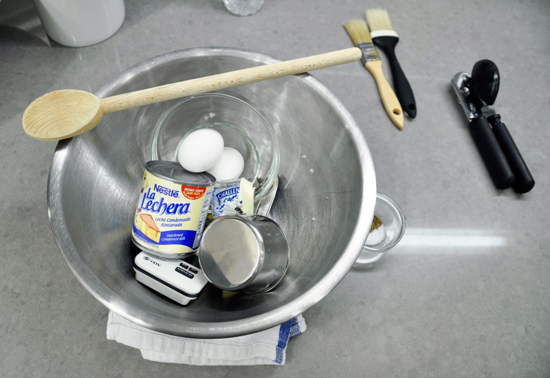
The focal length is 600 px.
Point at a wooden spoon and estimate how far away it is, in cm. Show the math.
Pixel: (91, 108)
Edges: (22, 121), (358, 52)
Apparent size = sqrt((358 - 22)^2 + (121 - 52)^2) = 343 px
Real size: about 38.5 cm
Depth = focal length * real size / apparent size = 600 * 38.5 / 343 = 67.3 cm
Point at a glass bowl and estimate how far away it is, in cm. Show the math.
Pixel: (232, 130)
Edges: (163, 113), (278, 152)
Apparent size = sqrt((278 - 163)^2 + (152 - 113)^2) = 121 px
Real size: about 16.5 cm
Depth = focal length * real size / apparent size = 600 * 16.5 / 121 = 81.8 cm
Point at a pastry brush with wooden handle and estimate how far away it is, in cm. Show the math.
Pixel: (375, 68)
Edges: (352, 20), (402, 127)
Apparent size = sqrt((402 - 352)^2 + (127 - 20)^2) = 118 px
Real size: about 18.3 cm
Depth = focal length * real size / apparent size = 600 * 18.3 / 118 = 93.1 cm
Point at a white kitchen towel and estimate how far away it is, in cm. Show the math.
Pixel: (207, 347)
Edges: (107, 337), (301, 332)
Apparent size = sqrt((301 - 107)^2 + (337 - 332)^2) = 194 px
Real size: about 23.4 cm
Depth = focal length * real size / apparent size = 600 * 23.4 / 194 = 72.4 cm
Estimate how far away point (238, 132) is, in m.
0.827
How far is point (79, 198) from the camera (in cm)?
68.2
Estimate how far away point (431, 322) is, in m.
0.773
